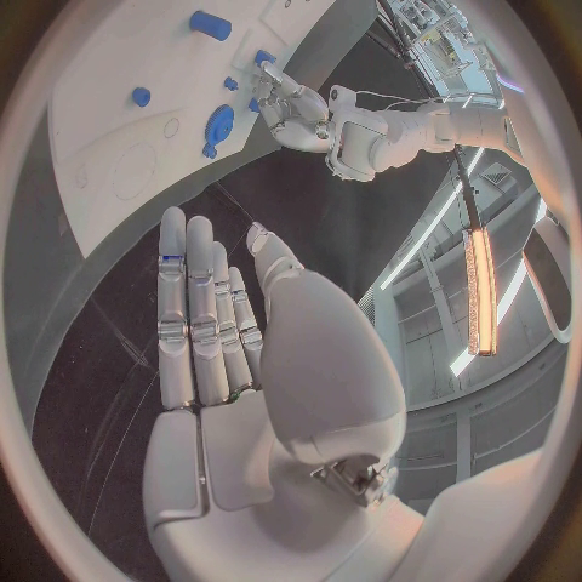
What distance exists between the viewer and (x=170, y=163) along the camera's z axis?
177 mm

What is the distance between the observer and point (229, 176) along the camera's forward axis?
83.2 centimetres

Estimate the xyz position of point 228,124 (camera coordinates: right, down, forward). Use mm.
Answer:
(-96, -223, 211)

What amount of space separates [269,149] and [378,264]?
1122 millimetres

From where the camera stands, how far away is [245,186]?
896 mm

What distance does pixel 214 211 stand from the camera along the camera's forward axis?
2.517ft

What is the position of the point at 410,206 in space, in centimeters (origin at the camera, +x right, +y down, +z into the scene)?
(99.7, -53.8, 102.6)

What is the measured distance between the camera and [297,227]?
1.084 metres

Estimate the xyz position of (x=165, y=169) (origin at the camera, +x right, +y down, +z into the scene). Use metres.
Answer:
(-0.176, -0.142, 0.176)

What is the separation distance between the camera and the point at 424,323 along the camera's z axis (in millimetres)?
2104

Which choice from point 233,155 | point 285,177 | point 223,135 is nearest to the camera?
point 223,135

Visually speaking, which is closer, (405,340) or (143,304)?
(143,304)

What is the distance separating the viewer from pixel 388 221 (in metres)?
1.083

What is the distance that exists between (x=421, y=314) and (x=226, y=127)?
3106mm

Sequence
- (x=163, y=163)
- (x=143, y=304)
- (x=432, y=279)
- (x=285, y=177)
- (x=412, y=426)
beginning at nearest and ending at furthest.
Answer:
(x=163, y=163)
(x=143, y=304)
(x=285, y=177)
(x=412, y=426)
(x=432, y=279)

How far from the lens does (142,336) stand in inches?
20.27

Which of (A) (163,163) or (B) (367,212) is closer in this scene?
(A) (163,163)

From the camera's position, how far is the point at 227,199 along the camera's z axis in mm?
835

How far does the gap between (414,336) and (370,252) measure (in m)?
1.932

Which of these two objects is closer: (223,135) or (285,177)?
(223,135)

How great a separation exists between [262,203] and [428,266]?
8.808ft

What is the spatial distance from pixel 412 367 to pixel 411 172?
2.289 meters

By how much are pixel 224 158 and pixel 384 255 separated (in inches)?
51.70
